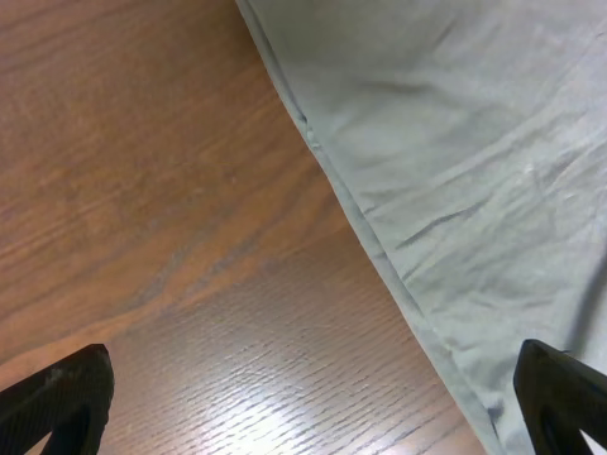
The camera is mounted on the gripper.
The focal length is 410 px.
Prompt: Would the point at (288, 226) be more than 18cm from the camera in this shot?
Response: yes

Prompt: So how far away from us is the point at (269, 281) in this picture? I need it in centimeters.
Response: Roughly 27.4cm from the viewpoint.

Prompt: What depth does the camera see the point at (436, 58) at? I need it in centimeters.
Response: The depth is 25.1cm.

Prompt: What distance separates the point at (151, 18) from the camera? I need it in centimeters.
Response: It's roughly 27.0cm from the lens.

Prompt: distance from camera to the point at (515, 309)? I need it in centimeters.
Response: 27.1cm or so.

